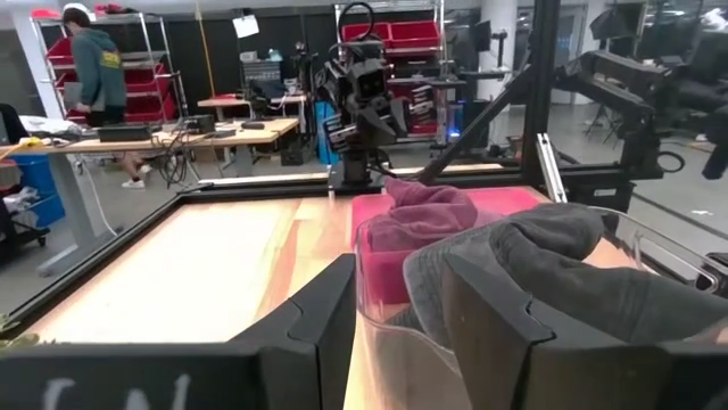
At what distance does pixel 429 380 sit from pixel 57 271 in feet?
9.814

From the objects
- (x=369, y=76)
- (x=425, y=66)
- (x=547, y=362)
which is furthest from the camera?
(x=425, y=66)

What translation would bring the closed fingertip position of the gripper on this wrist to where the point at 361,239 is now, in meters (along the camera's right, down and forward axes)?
(-0.017, 0.015, 0.299)

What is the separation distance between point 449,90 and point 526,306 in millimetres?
4365

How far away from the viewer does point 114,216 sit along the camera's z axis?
2832 millimetres

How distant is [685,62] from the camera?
656 mm

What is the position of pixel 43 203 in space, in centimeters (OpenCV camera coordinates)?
(-249.7, -4.4, 281.1)

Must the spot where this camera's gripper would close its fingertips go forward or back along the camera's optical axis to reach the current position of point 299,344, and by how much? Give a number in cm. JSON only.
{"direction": "back", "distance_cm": 5.1}

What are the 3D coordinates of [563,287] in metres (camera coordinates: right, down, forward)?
(0.130, 0.052, 0.242)

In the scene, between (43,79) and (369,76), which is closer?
(369,76)

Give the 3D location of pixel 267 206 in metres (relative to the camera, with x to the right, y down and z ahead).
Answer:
(-0.198, -0.005, 0.734)

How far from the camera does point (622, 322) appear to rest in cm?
22.9

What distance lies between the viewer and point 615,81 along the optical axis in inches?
31.20

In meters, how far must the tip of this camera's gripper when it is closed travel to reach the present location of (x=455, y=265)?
0.021

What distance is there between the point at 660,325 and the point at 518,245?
9.5 cm

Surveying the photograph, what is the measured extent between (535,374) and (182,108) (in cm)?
511.7

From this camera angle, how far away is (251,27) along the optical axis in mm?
4327

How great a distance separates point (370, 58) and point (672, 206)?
322.0 centimetres

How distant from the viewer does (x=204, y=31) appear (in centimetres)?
428.2

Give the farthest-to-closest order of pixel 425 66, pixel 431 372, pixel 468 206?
pixel 425 66 > pixel 468 206 > pixel 431 372

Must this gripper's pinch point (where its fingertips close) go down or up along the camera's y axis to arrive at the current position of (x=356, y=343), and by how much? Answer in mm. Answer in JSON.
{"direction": "down", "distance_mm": 110}

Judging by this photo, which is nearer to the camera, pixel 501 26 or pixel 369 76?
pixel 369 76

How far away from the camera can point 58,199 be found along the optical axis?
2910 millimetres

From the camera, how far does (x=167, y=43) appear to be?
426.0 cm

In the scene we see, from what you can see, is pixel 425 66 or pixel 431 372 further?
pixel 425 66

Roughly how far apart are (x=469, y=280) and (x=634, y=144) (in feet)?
2.897

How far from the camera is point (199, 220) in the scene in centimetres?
68.4
